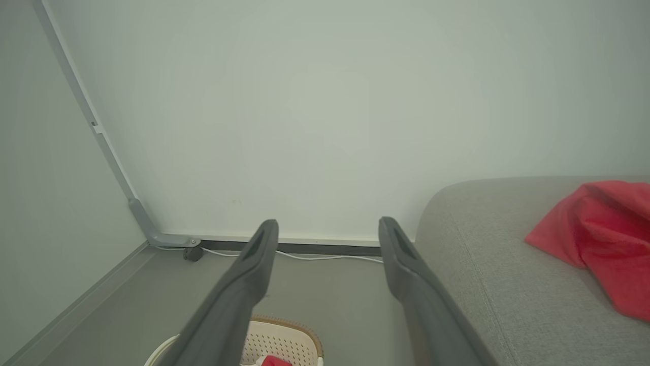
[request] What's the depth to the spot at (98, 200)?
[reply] Depth: 775mm.
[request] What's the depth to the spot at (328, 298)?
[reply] Somewhere near 729mm.
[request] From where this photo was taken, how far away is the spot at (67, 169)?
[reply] 687mm.
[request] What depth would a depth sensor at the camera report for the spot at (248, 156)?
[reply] Somewhere near 757mm.
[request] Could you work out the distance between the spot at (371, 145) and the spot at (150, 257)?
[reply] Roughly 943mm in a straight line.
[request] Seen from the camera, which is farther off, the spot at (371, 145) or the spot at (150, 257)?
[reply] It's the spot at (150, 257).
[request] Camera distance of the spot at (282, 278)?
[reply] Estimated at 816mm.
